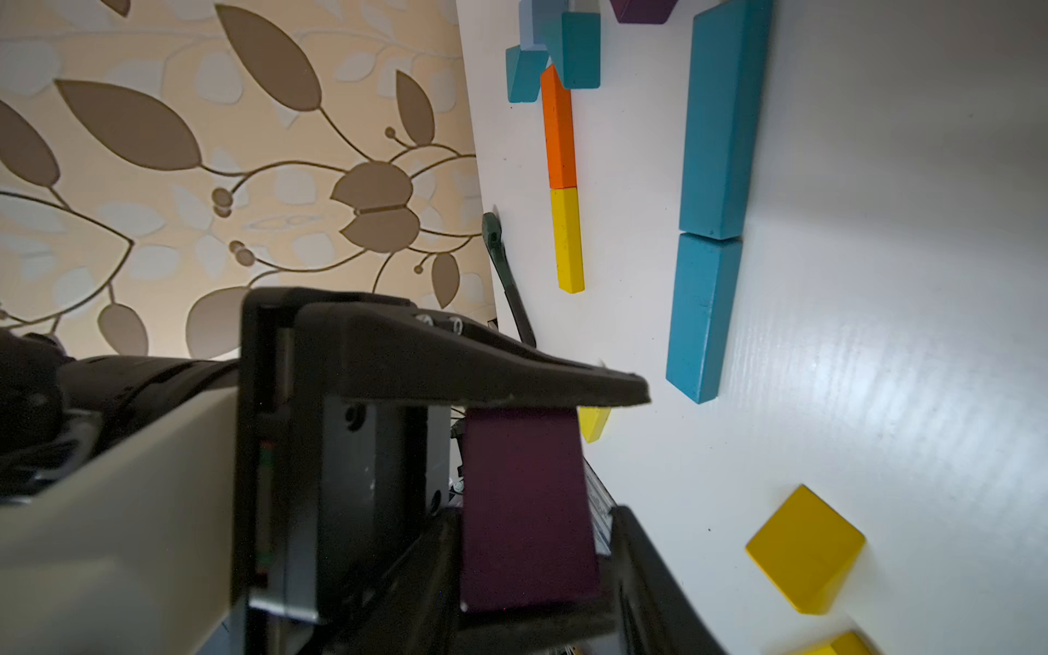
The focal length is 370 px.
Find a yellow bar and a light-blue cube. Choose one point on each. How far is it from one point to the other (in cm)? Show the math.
Yellow bar: at (562, 196), depth ≈ 30.7 cm
Light-blue cube: at (707, 260), depth ≈ 18.2 cm
Offset in the image plane ≈ 9.2 cm
Depth offset = 30.7 - 18.2 = 12.5 cm
Straight-line distance = √(offset in the image plane² + depth offset²) = √(9.2² + 12.5²) = 15.5 cm
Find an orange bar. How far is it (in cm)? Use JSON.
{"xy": [558, 142], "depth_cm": 29.1}
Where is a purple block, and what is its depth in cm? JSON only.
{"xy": [529, 555], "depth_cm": 9.0}
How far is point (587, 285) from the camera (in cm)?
32.2
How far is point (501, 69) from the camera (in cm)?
38.3
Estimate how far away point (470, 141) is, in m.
0.660
